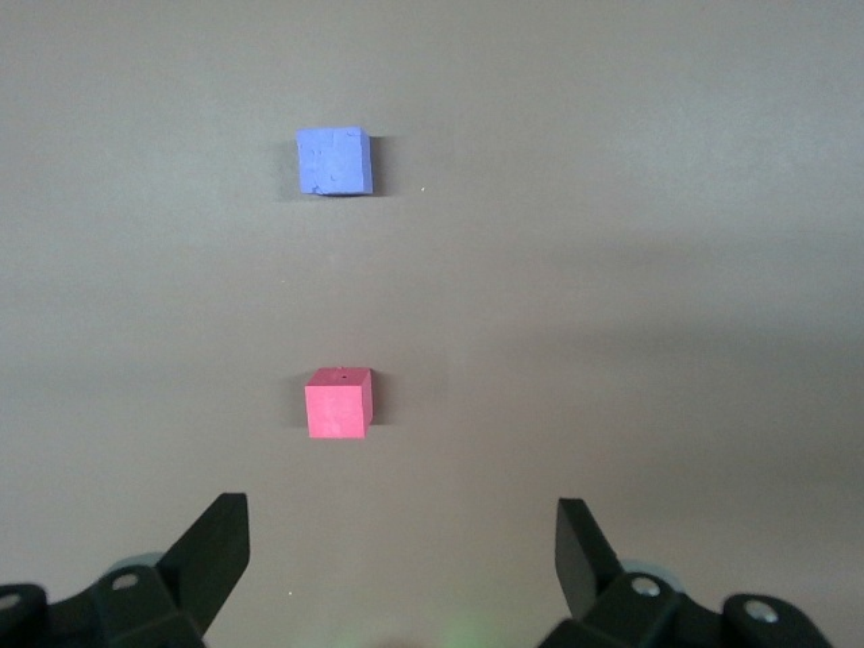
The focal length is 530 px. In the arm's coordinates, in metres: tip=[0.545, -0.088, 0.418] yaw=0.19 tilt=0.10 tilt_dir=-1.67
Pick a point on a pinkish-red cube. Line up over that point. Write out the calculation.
Pinkish-red cube: pixel (338, 390)
Spot straight below the gripper: (438, 314)
Gap right in the image ≈ -0.104 m
Gap up in the image ≈ -0.070 m
Image right, in the arm's axes = (cos(yaw), sin(yaw)) = (cos(0.19), sin(0.19)) = (0.982, 0.189)
Image up, in the arm's axes = (-sin(yaw), cos(yaw)) = (-0.189, 0.982)
Move = gap right × image right + gap up × image up = -0.104 × (0.982, 0.189) + (-0.070) × (-0.189, 0.982) = (-0.089, -0.088) m
New position = tip + move = (0.545, -0.088) + (-0.089, -0.088) = (0.456, -0.176) m
Length of the move = √((-0.089)² + (-0.088)²) = 0.125 m
Lined up before the move (within 0.02 m)? 0.125 ≥ 0.02, so no
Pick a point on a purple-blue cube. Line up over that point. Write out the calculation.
Purple-blue cube: pixel (334, 154)
Spot straight below the gripper: (438, 314)
Gap right in the image ≈ -0.094 m
Gap up in the image ≈ 0.163 m
Image right, in the arm's axes = (cos(yaw), sin(yaw)) = (cos(0.19), sin(0.19)) = (0.982, 0.189)
Image up, in the arm's axes = (-sin(yaw), cos(yaw)) = (-0.189, 0.982)
Move = gap right × image right + gap up × image up = -0.094 × (0.982, 0.189) + 0.163 × (-0.189, 0.982) = (-0.123, 0.142) m
New position = tip + move = (0.545, -0.088) + (-0.123, 0.142) = (0.422, 0.054) m
Length of the move = √((-0.123)² + 0.142²) = 0.188 m
Lined up before the move (within 0.02 m)? 0.188 ≥ 0.02, so no
